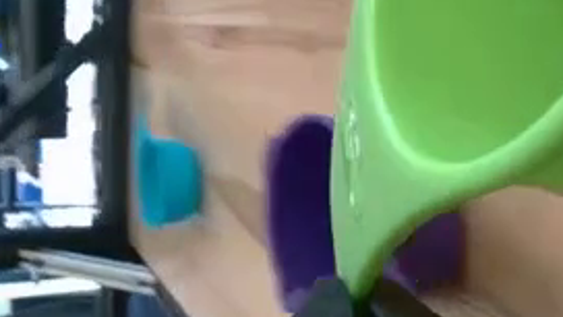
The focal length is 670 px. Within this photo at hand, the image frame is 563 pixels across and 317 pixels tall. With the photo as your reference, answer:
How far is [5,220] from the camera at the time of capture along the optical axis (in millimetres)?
687

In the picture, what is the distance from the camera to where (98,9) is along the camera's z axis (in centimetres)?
71.3

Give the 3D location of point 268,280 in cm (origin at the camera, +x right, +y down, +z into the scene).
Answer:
(-0.8, 7.2, 39.2)

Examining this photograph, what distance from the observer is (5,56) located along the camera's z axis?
1.231 meters

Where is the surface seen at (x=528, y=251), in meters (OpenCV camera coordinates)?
(0.078, 0.029, 0.207)

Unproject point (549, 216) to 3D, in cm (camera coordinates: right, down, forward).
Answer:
(8.1, 1.8, 20.0)

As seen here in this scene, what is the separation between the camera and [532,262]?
0.674 ft

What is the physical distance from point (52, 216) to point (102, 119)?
0.387ft

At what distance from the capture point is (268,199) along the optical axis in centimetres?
26.7

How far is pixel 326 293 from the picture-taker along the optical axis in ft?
0.315

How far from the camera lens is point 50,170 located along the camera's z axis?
0.768m

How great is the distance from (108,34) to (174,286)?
277 millimetres

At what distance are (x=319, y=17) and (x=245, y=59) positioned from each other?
9.6cm

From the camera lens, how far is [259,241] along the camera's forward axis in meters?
0.400

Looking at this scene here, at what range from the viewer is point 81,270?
2.200 ft

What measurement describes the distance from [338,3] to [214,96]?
0.573ft
